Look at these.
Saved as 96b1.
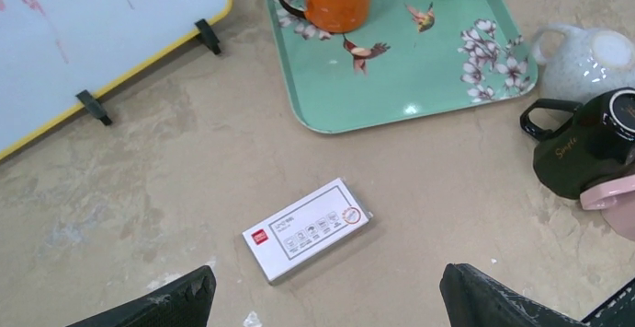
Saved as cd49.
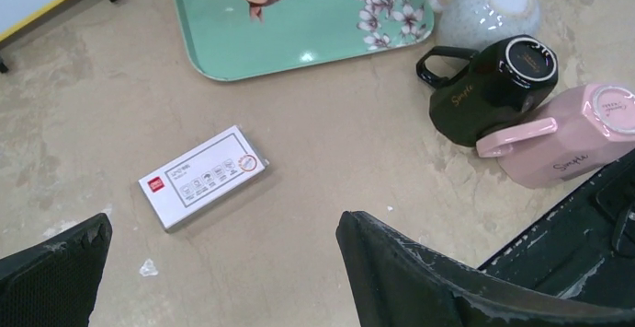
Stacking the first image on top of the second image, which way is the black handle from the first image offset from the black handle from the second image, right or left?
Right.
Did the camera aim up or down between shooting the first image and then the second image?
Down.
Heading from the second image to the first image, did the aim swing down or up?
Up.
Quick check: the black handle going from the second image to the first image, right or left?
Right.
